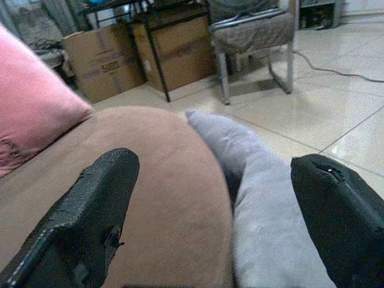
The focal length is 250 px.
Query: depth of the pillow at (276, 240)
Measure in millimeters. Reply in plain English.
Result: The pillow at (276, 240) sits 268 millimeters from the camera.
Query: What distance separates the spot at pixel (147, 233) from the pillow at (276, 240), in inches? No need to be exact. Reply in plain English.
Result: In the real scene, the spot at pixel (147, 233) and the pillow at (276, 240) are separated by 6 inches, point to point.
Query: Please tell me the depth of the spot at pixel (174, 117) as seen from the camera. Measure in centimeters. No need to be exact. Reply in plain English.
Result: The range from the camera to the spot at pixel (174, 117) is 58 centimeters.
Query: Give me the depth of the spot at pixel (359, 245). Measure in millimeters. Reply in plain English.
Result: The spot at pixel (359, 245) lies at roughly 64 millimeters from the camera.
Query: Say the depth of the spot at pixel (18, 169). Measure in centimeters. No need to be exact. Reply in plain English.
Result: In camera coordinates, the spot at pixel (18, 169) has a depth of 48 centimeters.
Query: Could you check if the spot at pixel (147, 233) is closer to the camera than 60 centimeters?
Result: Yes
